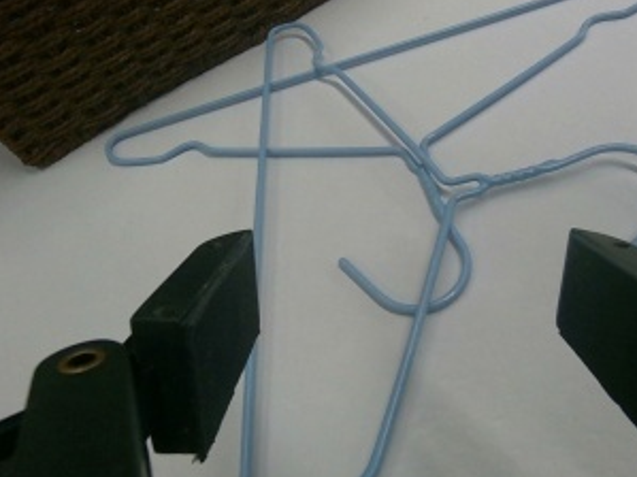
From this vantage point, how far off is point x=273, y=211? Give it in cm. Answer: about 26.1 centimeters
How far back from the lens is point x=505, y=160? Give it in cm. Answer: about 23.3 centimeters
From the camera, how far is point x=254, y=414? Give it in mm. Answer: about 196 millimeters
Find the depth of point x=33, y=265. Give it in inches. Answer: about 11.5 inches
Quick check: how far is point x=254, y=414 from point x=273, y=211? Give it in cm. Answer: about 10.9 centimeters
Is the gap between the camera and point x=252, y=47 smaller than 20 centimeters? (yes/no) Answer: no
